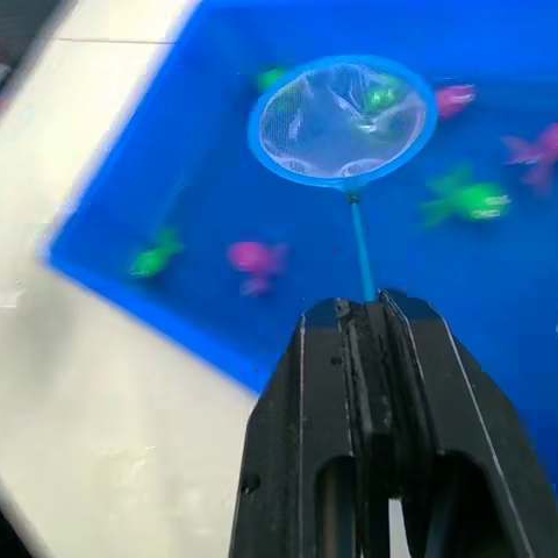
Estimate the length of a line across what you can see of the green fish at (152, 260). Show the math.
Actual size ≈ 3.8 cm
Edges: (136, 277), (176, 235)
Size in the image = sqrt((176 - 136)^2 + (277 - 235)^2) = 58 px
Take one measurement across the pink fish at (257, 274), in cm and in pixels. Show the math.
Actual size ≈ 3.0 cm
Edges: (257, 242), (257, 295)
Size in the image = 295 - 242 = 53 px
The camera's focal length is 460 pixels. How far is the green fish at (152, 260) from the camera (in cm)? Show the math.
Distance = focal length * actual size / size in the image = 460 * 3.8 / 58 = 30.1 cm
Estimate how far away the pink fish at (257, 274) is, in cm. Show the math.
Distance = focal length * actual size / size in the image = 460 * 3.0 / 53 = 26.0 cm
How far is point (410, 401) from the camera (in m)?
0.06
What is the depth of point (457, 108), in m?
0.24
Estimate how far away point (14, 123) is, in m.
0.54
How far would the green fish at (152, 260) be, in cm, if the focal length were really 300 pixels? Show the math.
Distance = focal length * actual size / size in the image = 300 * 3.8 / 58 = 19.7 cm
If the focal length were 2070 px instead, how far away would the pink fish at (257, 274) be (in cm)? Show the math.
Distance = focal length * actual size / size in the image = 2070 * 3.0 / 53 = 117.2 cm
